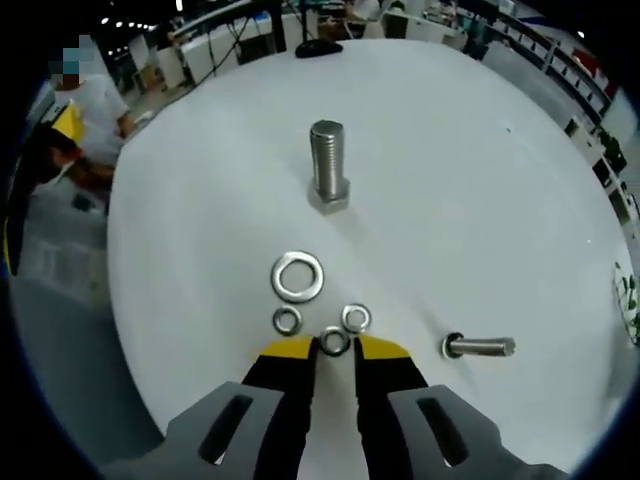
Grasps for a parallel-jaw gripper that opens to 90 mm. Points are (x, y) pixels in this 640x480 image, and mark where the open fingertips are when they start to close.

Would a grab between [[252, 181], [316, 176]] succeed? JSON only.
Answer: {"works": false, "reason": "finger_hits_object"}

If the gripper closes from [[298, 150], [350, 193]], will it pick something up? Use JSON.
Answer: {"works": true}

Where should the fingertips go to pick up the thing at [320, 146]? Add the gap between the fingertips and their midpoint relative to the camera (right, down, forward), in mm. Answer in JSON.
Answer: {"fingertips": [[296, 170], [361, 168]], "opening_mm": 41, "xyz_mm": [1, -47, 126]}

